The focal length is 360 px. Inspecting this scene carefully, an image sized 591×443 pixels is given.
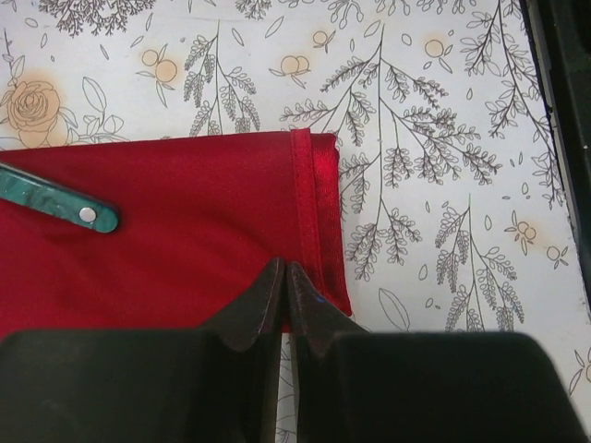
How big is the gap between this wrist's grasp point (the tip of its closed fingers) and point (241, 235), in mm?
23

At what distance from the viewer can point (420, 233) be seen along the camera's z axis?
160 millimetres

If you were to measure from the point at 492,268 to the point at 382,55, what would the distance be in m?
0.110

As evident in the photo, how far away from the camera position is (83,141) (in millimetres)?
171

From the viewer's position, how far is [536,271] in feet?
0.513

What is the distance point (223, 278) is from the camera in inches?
6.09

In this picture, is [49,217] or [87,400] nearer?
[87,400]

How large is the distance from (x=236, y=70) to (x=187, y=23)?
3.6cm

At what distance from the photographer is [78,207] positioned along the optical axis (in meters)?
0.155

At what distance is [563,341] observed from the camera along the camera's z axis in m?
0.152

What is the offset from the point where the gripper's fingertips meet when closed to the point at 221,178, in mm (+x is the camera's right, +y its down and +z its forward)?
(-27, -37, 3)

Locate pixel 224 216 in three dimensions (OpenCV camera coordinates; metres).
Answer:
(-0.027, -0.004, 0.153)

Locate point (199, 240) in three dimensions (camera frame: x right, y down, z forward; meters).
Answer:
(-0.038, 0.007, 0.156)

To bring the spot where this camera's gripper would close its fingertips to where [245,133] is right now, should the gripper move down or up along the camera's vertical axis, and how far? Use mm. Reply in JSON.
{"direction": "up", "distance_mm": 58}

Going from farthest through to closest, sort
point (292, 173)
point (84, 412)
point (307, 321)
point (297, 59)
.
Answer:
point (297, 59) > point (292, 173) > point (307, 321) > point (84, 412)

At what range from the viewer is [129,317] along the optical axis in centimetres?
16.0

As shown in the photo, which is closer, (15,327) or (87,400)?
(87,400)

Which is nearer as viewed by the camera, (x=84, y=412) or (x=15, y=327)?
(x=84, y=412)

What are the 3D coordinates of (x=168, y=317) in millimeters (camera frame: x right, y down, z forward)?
(-53, 41, 159)

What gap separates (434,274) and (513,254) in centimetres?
3.6

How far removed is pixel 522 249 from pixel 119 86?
0.201 m

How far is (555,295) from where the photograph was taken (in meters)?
0.155

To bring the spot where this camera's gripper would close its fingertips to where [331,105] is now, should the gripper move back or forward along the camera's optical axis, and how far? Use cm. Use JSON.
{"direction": "forward", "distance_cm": 2.0}

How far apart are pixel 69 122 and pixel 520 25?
0.222 m

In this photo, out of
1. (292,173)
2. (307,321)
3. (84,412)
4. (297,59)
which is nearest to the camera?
(84,412)

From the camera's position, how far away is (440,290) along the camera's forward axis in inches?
6.16

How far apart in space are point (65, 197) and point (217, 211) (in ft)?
0.218
